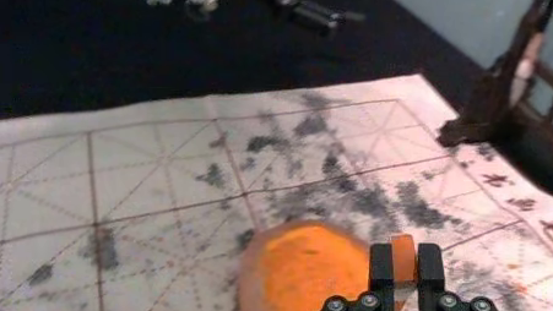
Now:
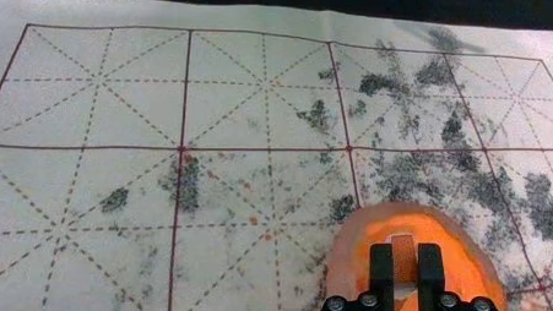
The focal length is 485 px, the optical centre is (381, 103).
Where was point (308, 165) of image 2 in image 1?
[211, 214]
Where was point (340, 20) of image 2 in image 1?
[221, 101]
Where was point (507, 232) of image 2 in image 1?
[386, 227]
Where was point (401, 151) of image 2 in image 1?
[290, 187]
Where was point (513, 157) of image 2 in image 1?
[383, 174]
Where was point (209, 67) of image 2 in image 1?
[110, 158]
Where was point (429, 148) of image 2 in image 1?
[313, 181]
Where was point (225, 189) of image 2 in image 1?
[140, 246]
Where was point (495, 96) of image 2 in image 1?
[363, 132]
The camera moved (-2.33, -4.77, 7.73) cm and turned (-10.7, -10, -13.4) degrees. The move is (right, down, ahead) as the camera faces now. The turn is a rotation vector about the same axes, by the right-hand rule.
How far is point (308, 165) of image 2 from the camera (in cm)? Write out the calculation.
In image 1: (211, 214)
Lens distortion: small
With the camera's turn undone = (211, 214) rotated by (10.7, 10, 13.4) degrees = (294, 89)
Disparity in y = 89 − 165 = -76 px
Pixels from centre = 89 − 103 = -14 px
Depth = (focal length × move down − pixels from centre × move ahead) / disparity = (485 × (-4.77) − (-14) × 7.73) / (-76) = (-2313.45 − (-108.22)) / (-76) = -2205.23 / (-76) = 29.0 cm
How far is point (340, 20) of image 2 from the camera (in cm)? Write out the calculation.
In image 1: (221, 101)
Lens distortion: small
With the camera's turn undone = (221, 101) rotated by (10.7, 10, 13.4) degrees = (323, -15)
Disparity in y = -15 − 20 = -35 px
Pixels from centre = -15 − 103 = -118 px
Depth = (focal length × move down − pixels from centre × move ahead) / disparity = (485 × (-4.77) − (-118) × 7.73) / (-35) = (-2313.45 − (-912.14)) / (-35) = -1401.31 / (-35) = 40.0 cm
